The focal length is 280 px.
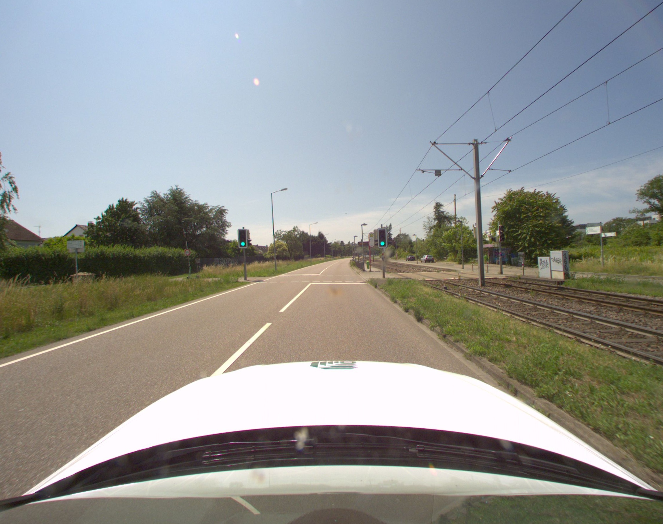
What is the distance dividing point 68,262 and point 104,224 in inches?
576

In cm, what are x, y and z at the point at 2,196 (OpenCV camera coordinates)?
(-2034, -397, 1707)

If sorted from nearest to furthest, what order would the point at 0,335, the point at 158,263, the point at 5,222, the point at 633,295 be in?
the point at 0,335 < the point at 633,295 < the point at 5,222 < the point at 158,263

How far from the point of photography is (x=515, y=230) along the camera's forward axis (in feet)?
95.2

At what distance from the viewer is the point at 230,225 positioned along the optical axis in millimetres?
44302

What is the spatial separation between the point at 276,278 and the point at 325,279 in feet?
14.8

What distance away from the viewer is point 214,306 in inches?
359

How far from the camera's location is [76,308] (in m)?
7.62

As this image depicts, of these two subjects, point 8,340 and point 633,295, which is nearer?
point 8,340

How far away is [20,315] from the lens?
630 cm

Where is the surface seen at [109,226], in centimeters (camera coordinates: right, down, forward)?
(-2895, -453, 3627)

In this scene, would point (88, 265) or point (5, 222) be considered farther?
point (88, 265)

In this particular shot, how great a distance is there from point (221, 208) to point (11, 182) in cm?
2610

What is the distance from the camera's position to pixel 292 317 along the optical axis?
718 centimetres

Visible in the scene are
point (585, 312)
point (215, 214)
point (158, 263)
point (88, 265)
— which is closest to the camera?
point (585, 312)

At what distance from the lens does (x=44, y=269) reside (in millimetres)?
22482

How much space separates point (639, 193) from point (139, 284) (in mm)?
84142

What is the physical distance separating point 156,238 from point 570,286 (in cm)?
4105

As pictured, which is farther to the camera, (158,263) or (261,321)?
(158,263)

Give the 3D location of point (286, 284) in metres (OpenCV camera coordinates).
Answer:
(-2.64, 1.27, 16.30)

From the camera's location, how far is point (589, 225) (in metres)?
19.9

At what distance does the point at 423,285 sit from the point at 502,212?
22885 mm

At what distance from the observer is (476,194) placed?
14.1m
